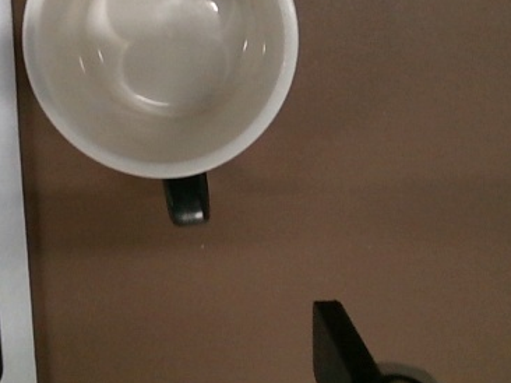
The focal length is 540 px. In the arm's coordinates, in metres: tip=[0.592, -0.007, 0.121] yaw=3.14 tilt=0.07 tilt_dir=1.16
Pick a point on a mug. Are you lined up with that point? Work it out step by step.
Mug: at (159, 27)
Spot straight below the gripper: (171, 216)
Error right in the image ≈ -0.006 m
Error up in the image ≈ 0.083 m
Image right, in the arm's axes = (cos(yaw), sin(yaw)) = (cos(3.14), sin(3.14)) = (-1.000, 0.002)
Image up, in the arm's axes = (-sin(yaw), cos(yaw)) = (-0.002, -1.000)
Move = error right * image right + error up * image up = -0.006 * (-1.000, 0.002) + 0.083 * (-0.002, -1.000) = (0.006, -0.083) m
Target = tip + move = (0.592, -0.007) + (0.006, -0.083) = (0.598, -0.090) m
Length of the move = sqrt(0.006^2 + (-0.083)^2) = 0.083 m
Lined up (within 0.02 m)? 0.083 >= 0.02, so no
